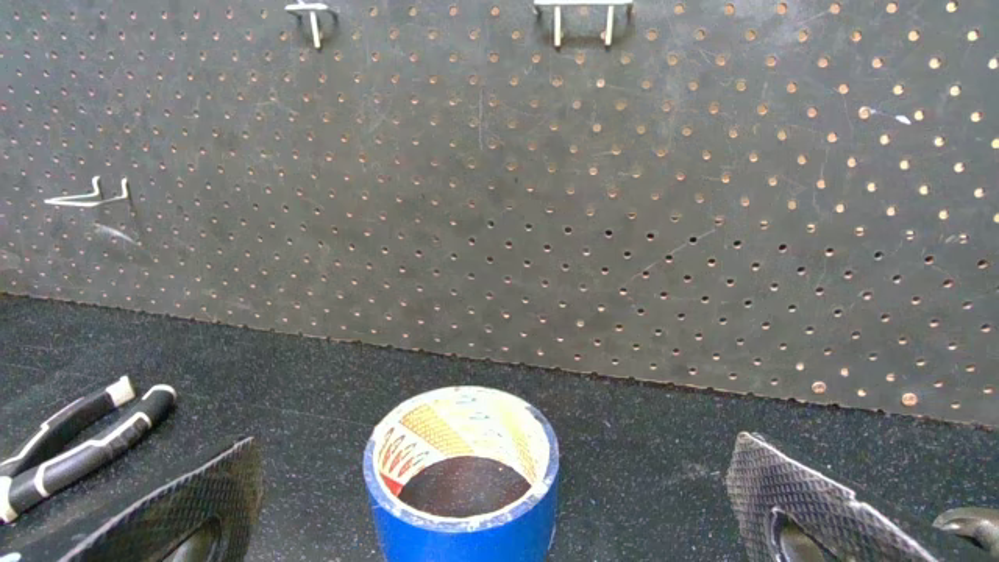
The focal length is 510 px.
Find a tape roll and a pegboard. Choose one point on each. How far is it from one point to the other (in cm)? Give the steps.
Tape roll: at (462, 431), depth: about 28.2 cm
Pegboard: at (681, 208), depth: about 31.3 cm
Offset across the image: about 18.4 cm
Depth offset = 31.3 - 28.2 = 3.1 cm
Total distance = sqrt(offset across the image^2 + depth offset^2) = sqrt(18.4^2 + 3.1^2) = 18.7 cm
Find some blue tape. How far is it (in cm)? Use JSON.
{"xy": [508, 537], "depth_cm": 20.9}
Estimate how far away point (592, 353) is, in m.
0.360
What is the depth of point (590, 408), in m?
0.338
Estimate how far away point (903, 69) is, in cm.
26.4
